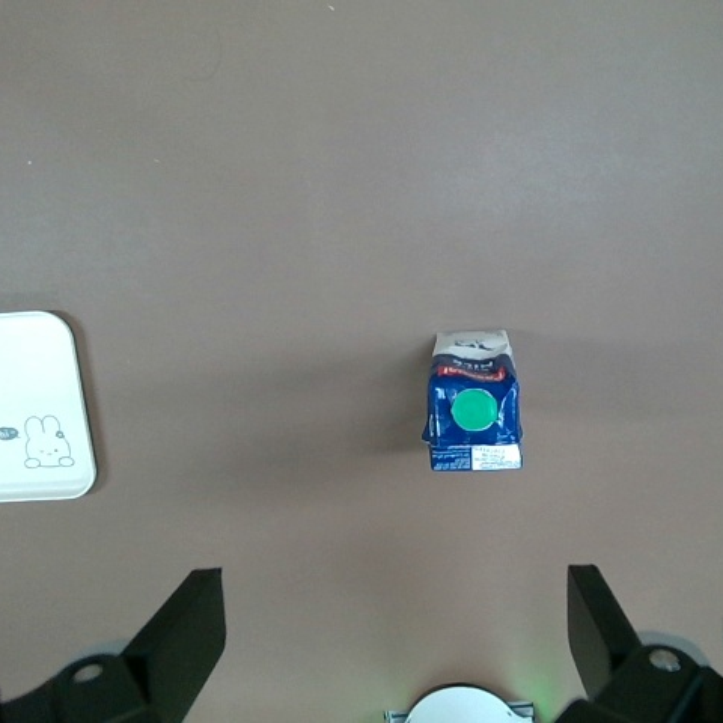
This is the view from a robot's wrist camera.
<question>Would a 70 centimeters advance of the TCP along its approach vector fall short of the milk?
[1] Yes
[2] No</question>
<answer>2</answer>
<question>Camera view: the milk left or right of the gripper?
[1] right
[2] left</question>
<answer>1</answer>
